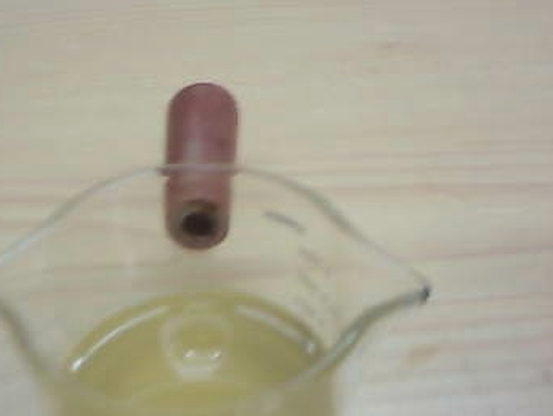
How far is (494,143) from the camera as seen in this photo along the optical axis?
0.252 meters

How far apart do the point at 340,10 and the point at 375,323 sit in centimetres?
18.6

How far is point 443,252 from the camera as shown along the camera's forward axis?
20.8 cm

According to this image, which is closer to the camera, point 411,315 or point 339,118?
point 411,315

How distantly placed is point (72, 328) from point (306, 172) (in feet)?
0.305

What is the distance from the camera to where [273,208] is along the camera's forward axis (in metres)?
0.221

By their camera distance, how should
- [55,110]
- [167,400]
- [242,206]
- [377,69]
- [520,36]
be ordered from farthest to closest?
[520,36]
[377,69]
[55,110]
[242,206]
[167,400]

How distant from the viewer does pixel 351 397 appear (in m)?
0.167

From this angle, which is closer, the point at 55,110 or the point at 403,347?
the point at 403,347

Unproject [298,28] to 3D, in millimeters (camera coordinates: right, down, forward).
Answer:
(9, -75, 316)

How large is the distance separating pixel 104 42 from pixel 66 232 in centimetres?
12.1

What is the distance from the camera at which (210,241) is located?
160 millimetres

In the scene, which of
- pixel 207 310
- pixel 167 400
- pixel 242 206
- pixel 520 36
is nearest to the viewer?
pixel 167 400

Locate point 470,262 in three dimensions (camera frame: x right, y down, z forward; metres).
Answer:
(0.053, 0.015, 0.205)

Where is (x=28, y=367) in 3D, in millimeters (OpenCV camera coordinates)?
(-60, 38, 169)

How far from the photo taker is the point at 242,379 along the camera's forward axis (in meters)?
0.169

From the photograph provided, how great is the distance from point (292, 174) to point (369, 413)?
0.304ft

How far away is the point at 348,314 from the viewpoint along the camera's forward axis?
188 millimetres

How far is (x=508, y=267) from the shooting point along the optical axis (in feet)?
0.671

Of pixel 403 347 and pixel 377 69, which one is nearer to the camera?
pixel 403 347

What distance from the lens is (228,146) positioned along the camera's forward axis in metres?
0.175

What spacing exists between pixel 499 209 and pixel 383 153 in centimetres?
4.2

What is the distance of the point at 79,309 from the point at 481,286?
0.107m
